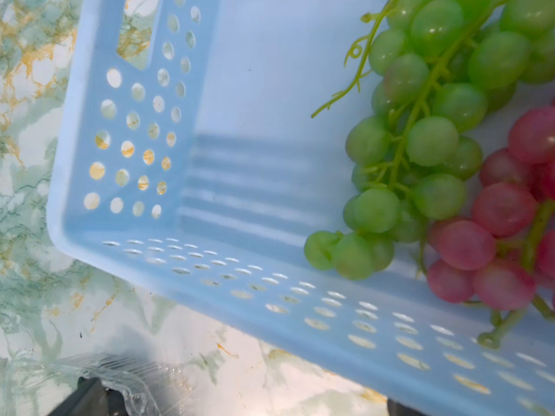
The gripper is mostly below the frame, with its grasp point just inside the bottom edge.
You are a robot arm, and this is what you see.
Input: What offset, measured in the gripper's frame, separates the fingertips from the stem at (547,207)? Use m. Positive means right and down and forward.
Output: [0.113, -0.047, 0.037]
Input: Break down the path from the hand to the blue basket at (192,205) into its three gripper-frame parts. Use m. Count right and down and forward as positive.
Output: [-0.033, -0.012, 0.122]
